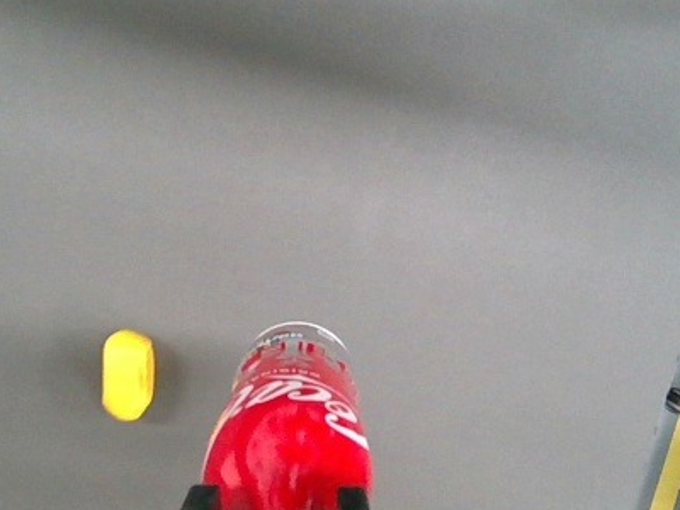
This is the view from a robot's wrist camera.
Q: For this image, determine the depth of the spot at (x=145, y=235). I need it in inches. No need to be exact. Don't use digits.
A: twenty-four inches
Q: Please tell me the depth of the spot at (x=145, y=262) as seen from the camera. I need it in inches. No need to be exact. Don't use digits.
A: twenty-four inches
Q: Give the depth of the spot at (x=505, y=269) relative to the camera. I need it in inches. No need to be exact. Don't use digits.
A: twenty-five inches
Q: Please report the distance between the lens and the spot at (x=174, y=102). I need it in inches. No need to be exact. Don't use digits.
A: twenty-three inches
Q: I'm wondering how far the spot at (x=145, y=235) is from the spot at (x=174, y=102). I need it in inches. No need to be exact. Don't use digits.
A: five inches
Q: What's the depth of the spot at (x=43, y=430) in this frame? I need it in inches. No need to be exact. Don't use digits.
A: twenty-four inches
